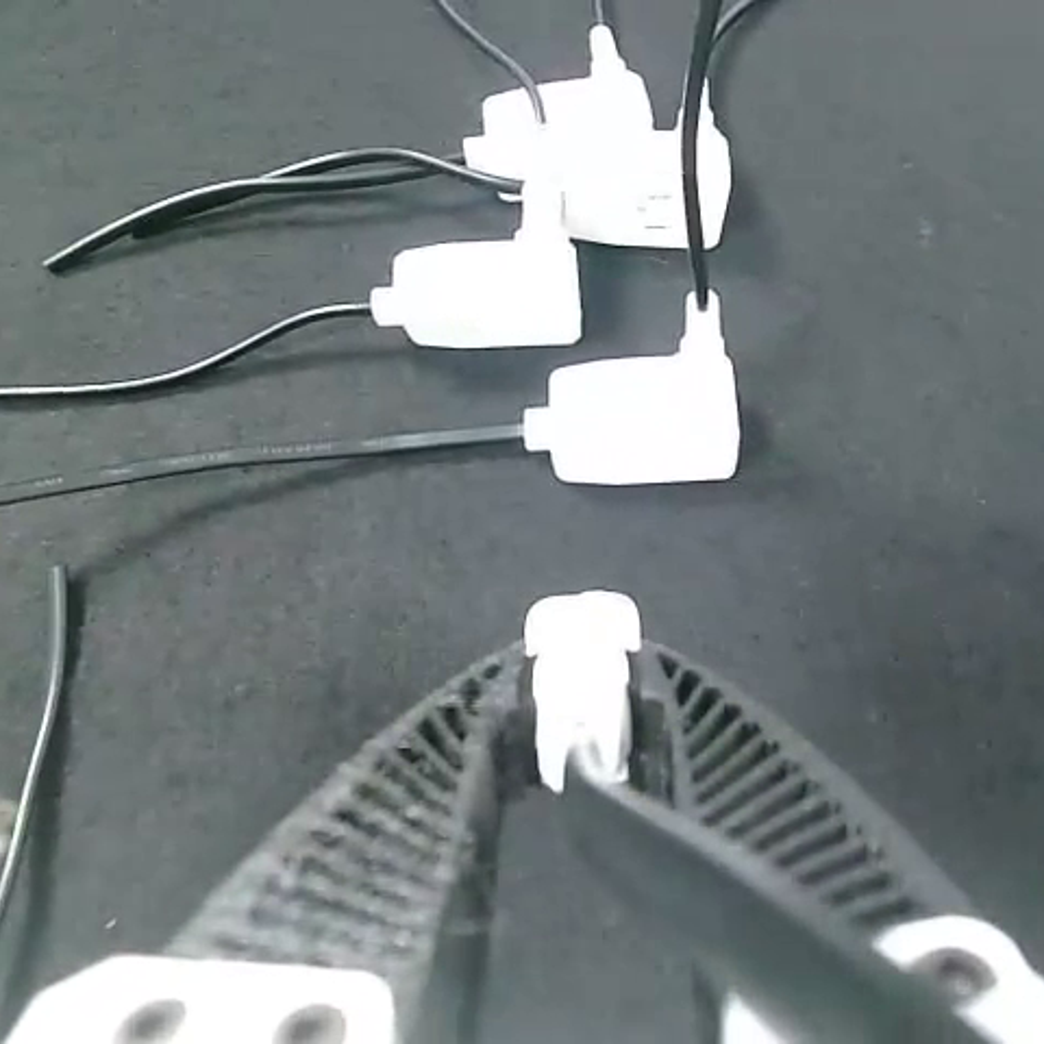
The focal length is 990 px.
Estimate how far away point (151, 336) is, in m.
0.27
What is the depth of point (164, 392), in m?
0.27
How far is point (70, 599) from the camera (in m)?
0.24
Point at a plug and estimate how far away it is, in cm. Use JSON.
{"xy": [579, 631], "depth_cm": 12.8}
